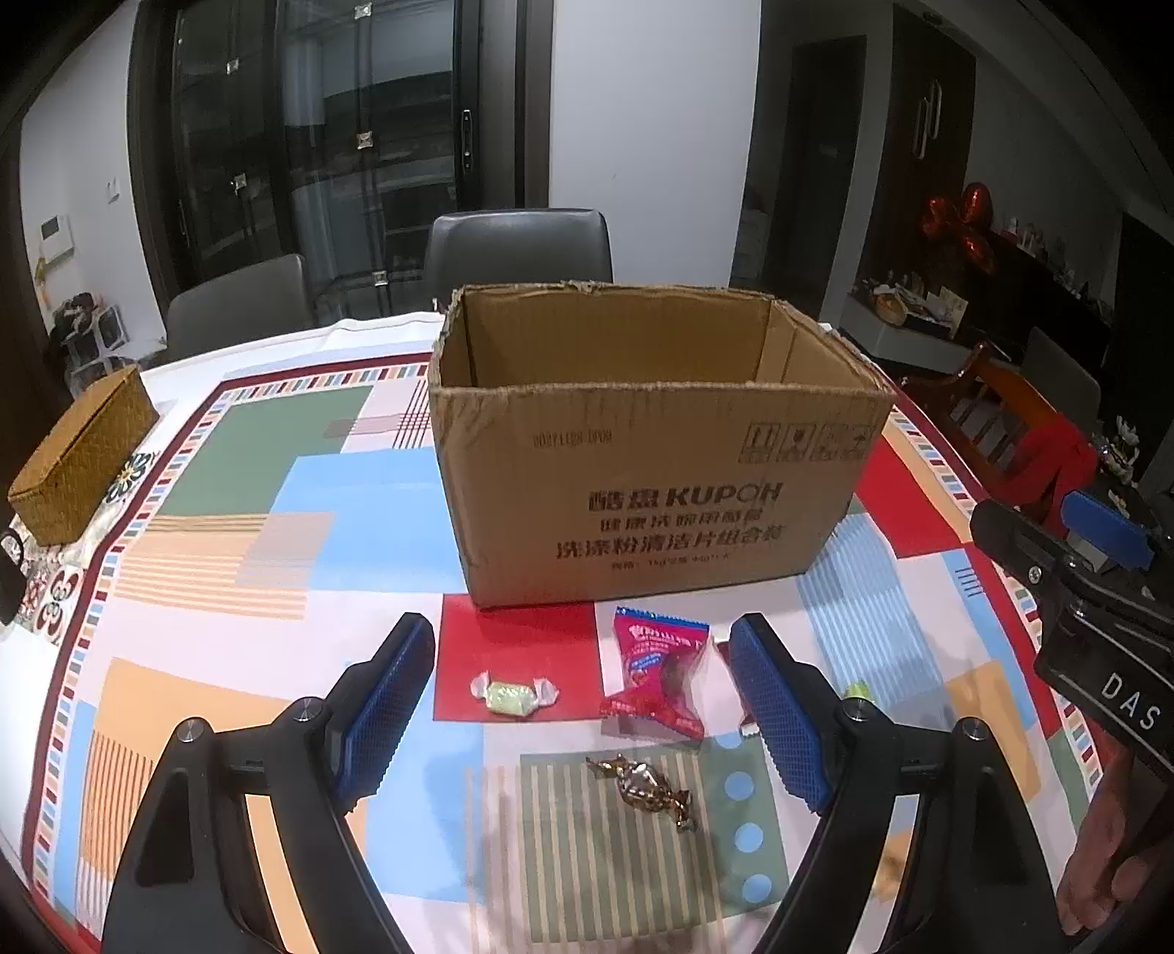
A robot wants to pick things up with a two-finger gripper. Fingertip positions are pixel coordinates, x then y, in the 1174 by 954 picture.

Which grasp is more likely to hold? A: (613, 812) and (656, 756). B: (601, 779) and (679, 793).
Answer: A

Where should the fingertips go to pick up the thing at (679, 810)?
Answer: [[619, 819], [660, 755]]

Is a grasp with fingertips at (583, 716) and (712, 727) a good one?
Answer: Yes

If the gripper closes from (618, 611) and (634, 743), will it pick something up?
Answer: No

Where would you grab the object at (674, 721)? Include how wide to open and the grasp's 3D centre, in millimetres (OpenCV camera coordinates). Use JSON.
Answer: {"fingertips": [[595, 676], [707, 692]], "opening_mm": 63, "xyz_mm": [38, 102, 230]}

